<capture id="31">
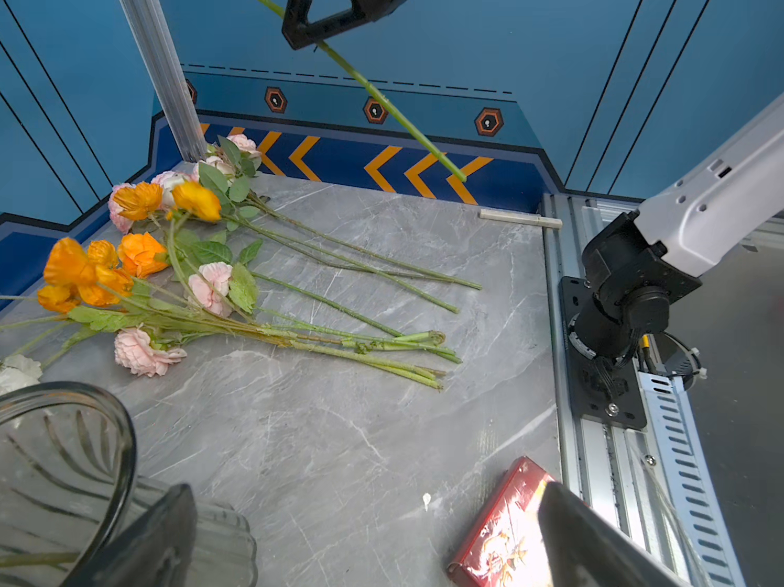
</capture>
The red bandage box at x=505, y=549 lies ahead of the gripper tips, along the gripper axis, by nine centimetres.
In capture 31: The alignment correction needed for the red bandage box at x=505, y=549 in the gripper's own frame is ten centimetres to the right and nineteen centimetres down.
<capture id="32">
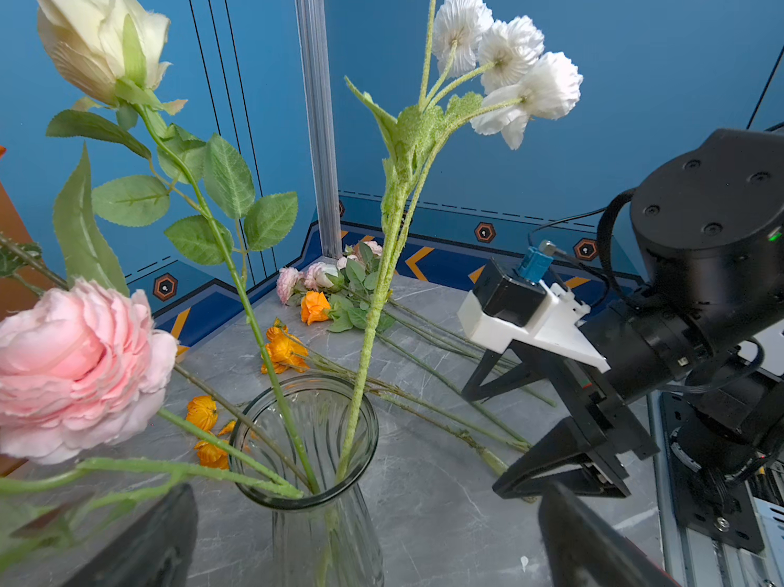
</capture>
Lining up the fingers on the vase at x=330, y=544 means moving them three centimetres to the left and eighteen centimetres down.
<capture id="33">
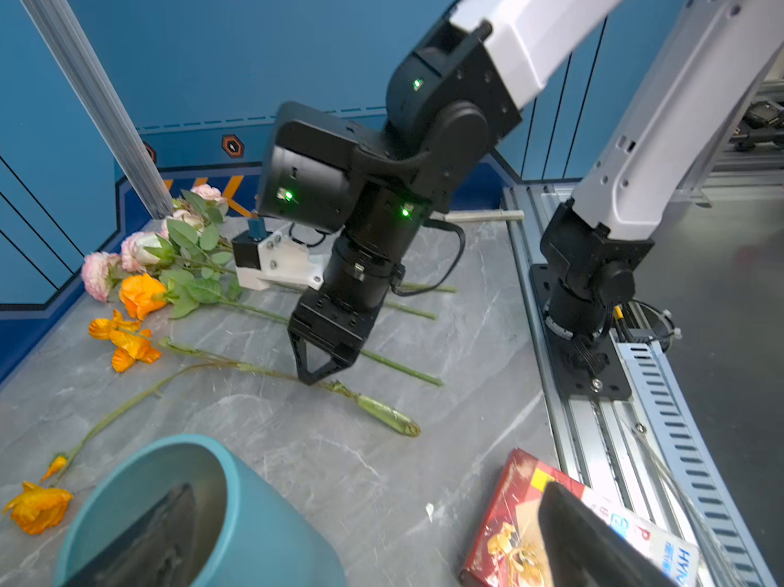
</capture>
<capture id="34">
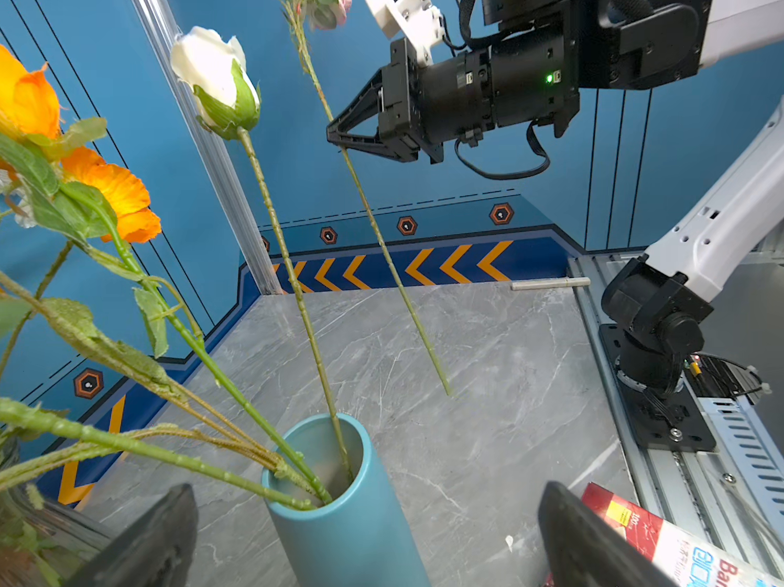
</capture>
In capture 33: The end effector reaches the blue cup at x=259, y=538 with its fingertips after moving five centimetres to the left, seven centimetres down and three centimetres forward.
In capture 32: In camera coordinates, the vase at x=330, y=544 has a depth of twenty-six centimetres.
